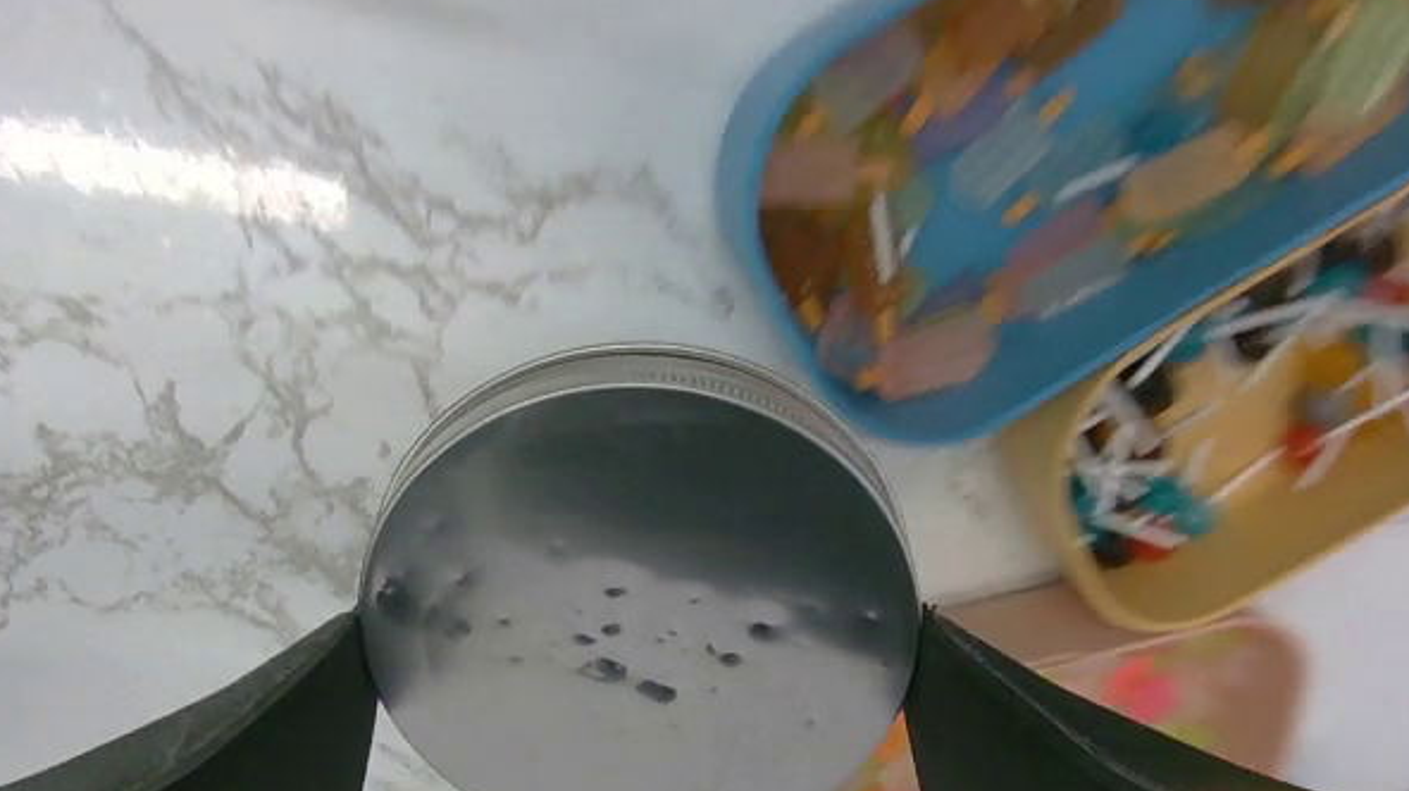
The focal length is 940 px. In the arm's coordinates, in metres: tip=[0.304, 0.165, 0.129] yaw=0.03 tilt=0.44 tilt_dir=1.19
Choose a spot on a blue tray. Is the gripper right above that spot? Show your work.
Blue tray: at (745, 182)
Where the gripper would land: (642, 646)
Offset right in the picture ≈ 0.039 m
Offset up in the picture ≈ 0.060 m
Picture right, in the arm's axes = (cos(yaw), sin(yaw)) = (cos(0.03), sin(0.03)) = (1.000, 0.030)
Picture up, in the arm's axes = (-sin(yaw), cos(yaw)) = (-0.030, 1.000)
Move = offset right · picture right + offset up · picture up = 0.039 · (1.000, 0.030) + 0.060 · (-0.030, 1.000) = (0.037, 0.061) m
New position = tip + move = (0.304, 0.165) + (0.037, 0.061) = (0.341, 0.226) m
Length of the move = √(0.037² + 0.061²) = 0.071 m
Lined up (within 0.02 m)? 0.071 ≥ 0.02, so no
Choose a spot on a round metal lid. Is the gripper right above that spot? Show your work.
Round metal lid: at (640, 587)
Where the gripper would land: (642, 646)
Offset right in the picture ≈ -0.001 m
Offset up in the picture ≈ 0.018 m
Picture right, in the arm's axes = (cos(yaw), sin(yaw)) = (cos(0.03), sin(0.03)) = (1.000, 0.030)
Picture up, in the arm's axes = (-sin(yaw), cos(yaw)) = (-0.030, 1.000)
Move = offset right · picture right + offset up · picture up = -0.001 · (1.000, 0.030) + 0.018 · (-0.030, 1.000) = (-0.002, 0.018) m
New position = tip + move = (0.304, 0.165) + (-0.002, 0.018) = (0.302, 0.183) m
Length of the move = √((-0.002)² + 0.018²) = 0.018 m
Lined up (within 0.02 m)? 0.018 < 0.02, so yes
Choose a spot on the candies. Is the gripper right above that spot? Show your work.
Candies: at (1016, 156)
Where the gripper would land: (642, 646)
Offset right in the picture ≈ 0.120 m
Offset up in the picture ≈ 0.061 m
Picture right, in the arm's axes = (cos(yaw), sin(yaw)) = (cos(0.03), sin(0.03)) = (1.000, 0.030)
Picture up, in the arm's axes = (-sin(yaw), cos(yaw)) = (-0.030, 1.000)
Move = offset right · picture right + offset up · picture up = 0.120 · (1.000, 0.030) + 0.061 · (-0.030, 1.000) = (0.118, 0.065) m
New position = tip + move = (0.304, 0.165) + (0.118, 0.065) = (0.422, 0.230) m
Length of the move = √(0.118² + 0.065²) = 0.135 m
Lined up (within 0.02 m)? 0.135 ≥ 0.02, so no
